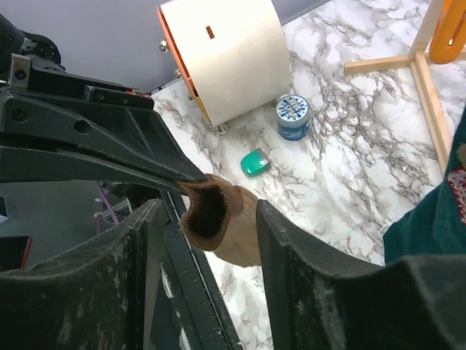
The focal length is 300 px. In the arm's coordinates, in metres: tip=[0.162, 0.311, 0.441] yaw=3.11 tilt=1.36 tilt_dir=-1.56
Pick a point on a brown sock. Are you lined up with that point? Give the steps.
Brown sock: pixel (217, 224)
Where the gripper would land, going straight down: (222, 222)
Error right in the picture ≈ -0.003 m
Error up in the picture ≈ 0.000 m
Picture right, in the arm's axes = (cos(yaw), sin(yaw)) = (cos(3.11), sin(3.11)) = (-1.000, 0.032)
Picture up, in the arm's axes = (-sin(yaw), cos(yaw)) = (-0.032, -1.000)
Move = error right · picture right + error up · picture up = -0.003 · (-1.000, 0.032) + 0.000 · (-0.032, -1.000) = (0.003, 0.000) m
Goal = tip + move = (0.162, 0.311) + (0.003, 0.000) = (0.165, 0.311) m
Distance to move = √(0.003² + 0.000²) = 0.003 m
Lined up (within 0.02 m)? 0.003 < 0.02, so yes
